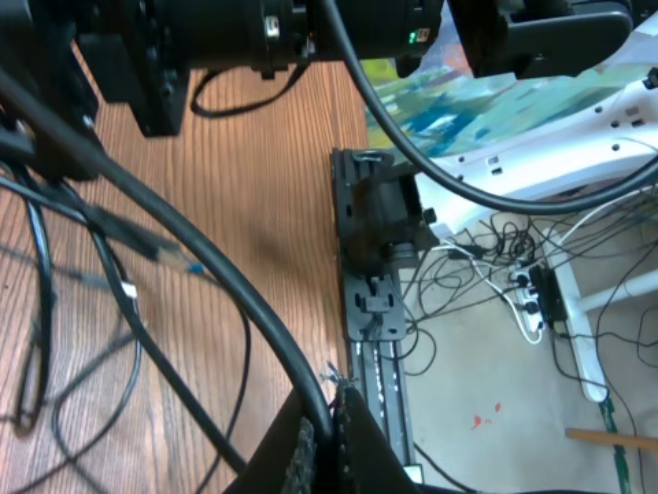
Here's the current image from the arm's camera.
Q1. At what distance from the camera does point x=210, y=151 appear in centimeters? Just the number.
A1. 55.1

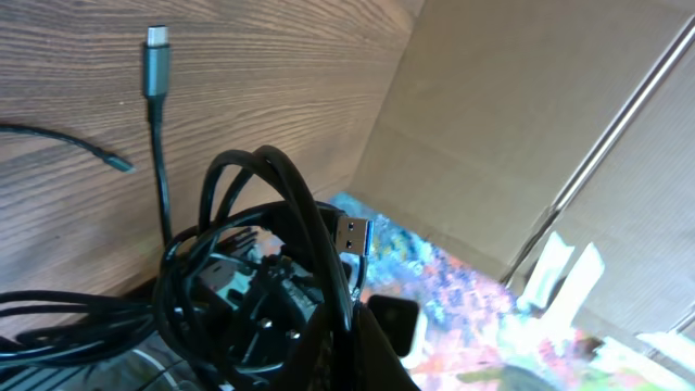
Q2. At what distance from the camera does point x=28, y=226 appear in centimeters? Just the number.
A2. 25.9

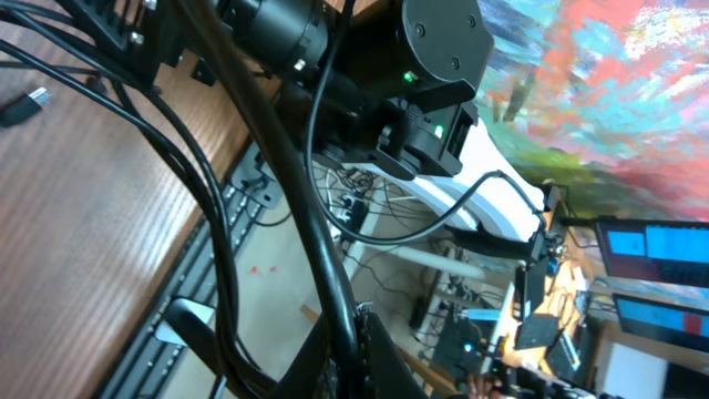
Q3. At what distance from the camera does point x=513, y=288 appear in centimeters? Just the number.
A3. 121.1

